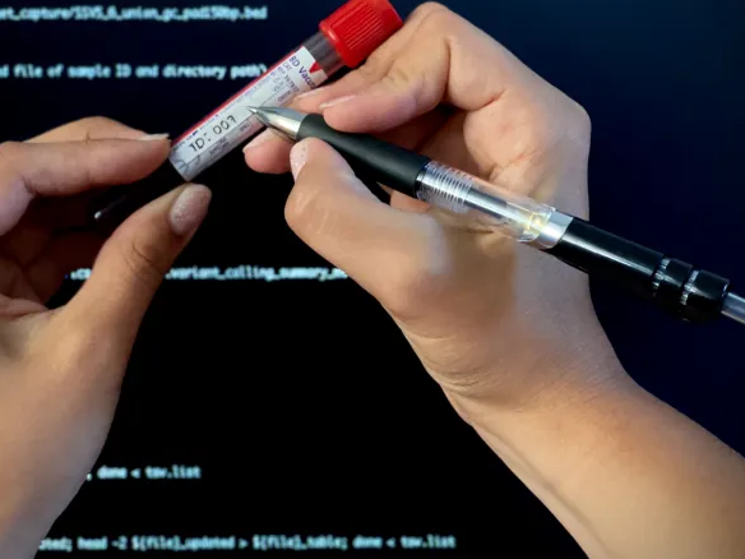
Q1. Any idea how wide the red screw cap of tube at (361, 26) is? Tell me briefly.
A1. 14 mm or so.

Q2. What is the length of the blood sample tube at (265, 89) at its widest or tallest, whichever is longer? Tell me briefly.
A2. Best guess, 96 mm.

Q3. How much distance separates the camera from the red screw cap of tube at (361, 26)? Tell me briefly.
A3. Roughly 234 mm.

